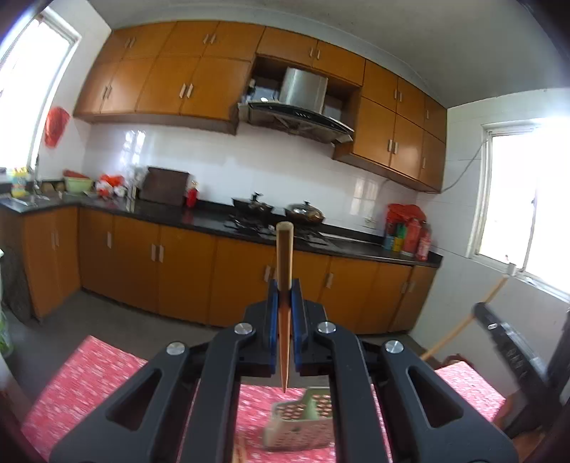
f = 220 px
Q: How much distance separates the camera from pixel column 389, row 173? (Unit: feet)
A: 5.7 feet
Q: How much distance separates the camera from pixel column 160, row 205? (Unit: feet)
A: 4.9 feet
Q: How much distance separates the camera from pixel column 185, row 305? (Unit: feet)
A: 4.3 feet
